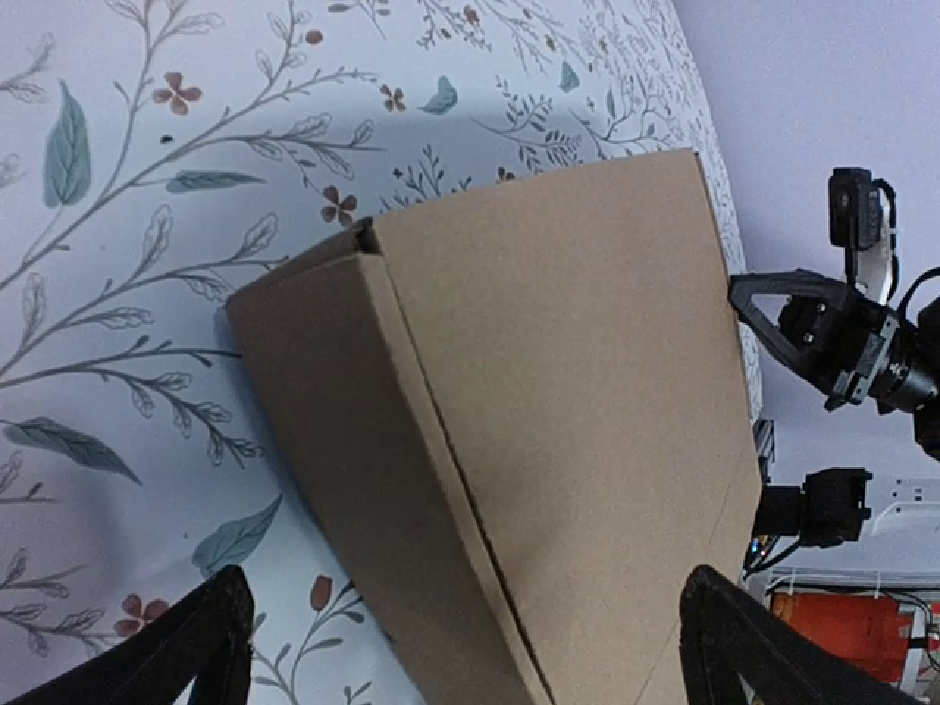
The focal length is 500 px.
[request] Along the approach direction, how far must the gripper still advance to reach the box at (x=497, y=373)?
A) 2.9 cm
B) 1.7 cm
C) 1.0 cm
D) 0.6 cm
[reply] A
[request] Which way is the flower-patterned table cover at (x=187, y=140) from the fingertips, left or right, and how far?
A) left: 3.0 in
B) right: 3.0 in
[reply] A
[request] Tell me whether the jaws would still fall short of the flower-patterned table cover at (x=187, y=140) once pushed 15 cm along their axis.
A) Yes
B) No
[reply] B
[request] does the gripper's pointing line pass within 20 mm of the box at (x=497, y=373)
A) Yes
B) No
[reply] B
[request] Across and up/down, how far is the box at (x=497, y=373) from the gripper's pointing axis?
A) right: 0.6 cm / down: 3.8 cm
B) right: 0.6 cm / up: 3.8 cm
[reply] B
